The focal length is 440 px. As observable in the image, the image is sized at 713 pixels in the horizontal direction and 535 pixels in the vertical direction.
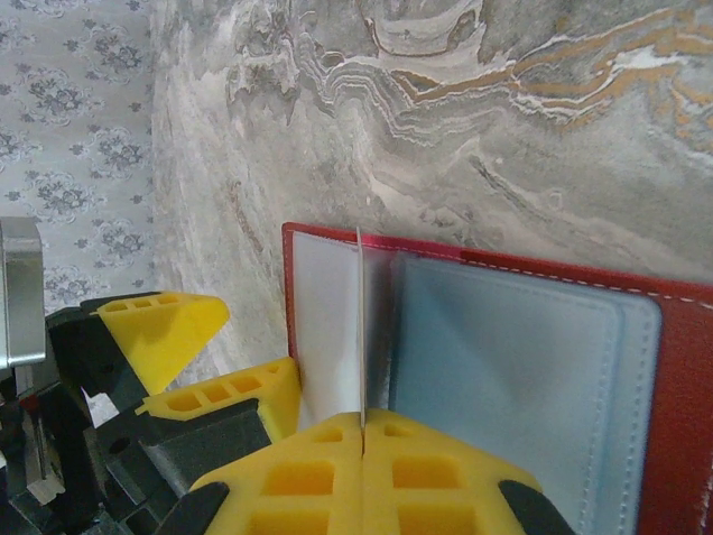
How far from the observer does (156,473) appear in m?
0.14

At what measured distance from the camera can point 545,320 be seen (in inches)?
3.38

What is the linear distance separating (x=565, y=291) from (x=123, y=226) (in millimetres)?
605

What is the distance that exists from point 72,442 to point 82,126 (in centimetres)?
48.4

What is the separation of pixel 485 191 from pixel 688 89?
4.2cm

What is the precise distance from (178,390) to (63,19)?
1.745 ft

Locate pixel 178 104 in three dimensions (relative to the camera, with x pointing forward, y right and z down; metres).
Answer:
(0.380, -0.155, -0.142)

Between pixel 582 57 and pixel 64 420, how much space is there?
0.647 ft

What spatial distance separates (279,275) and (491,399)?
134 millimetres

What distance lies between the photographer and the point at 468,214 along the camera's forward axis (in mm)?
108

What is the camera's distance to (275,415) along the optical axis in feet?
0.52

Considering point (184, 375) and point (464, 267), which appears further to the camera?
point (184, 375)

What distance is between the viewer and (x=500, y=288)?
0.10 m

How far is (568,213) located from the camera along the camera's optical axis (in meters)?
0.09

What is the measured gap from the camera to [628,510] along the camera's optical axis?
7.5 cm

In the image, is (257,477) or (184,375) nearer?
(257,477)

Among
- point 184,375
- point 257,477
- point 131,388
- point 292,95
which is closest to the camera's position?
point 257,477

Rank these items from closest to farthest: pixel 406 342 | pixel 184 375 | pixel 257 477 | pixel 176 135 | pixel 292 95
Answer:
pixel 257 477 < pixel 406 342 < pixel 292 95 < pixel 176 135 < pixel 184 375

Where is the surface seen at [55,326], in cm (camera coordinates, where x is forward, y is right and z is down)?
(19.8, -13.7, 2.7)

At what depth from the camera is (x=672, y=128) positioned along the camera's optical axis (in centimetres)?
7.0

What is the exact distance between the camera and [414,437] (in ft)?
0.25

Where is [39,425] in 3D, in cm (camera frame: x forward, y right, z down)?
(15.1, -11.0, 5.5)

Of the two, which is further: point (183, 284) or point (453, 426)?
point (183, 284)
